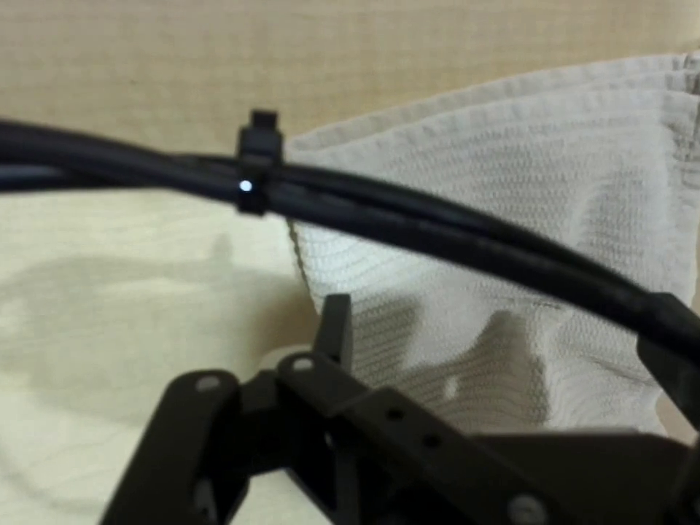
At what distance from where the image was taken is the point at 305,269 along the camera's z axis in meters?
0.22

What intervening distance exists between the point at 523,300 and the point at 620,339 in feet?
0.18

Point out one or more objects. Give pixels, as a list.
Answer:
- black cable [397,219]

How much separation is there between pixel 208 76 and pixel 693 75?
0.608 feet

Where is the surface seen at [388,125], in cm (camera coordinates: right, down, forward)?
(1.4, -5.0, 19.4)

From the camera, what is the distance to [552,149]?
0.20 meters

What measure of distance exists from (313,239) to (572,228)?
0.11 meters

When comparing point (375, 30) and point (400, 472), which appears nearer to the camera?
point (400, 472)

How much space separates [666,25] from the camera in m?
0.20

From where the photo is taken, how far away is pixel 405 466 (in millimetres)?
80

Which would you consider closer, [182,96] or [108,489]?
[182,96]

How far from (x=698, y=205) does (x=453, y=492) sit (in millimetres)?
223

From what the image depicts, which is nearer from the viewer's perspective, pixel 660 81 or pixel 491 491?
pixel 491 491

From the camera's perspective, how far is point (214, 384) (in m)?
0.11

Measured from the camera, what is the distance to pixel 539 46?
0.19 metres

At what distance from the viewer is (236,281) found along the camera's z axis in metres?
0.22

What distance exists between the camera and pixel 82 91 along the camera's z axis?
0.18m

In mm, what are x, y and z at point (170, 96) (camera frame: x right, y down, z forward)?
(-58, -54, 181)
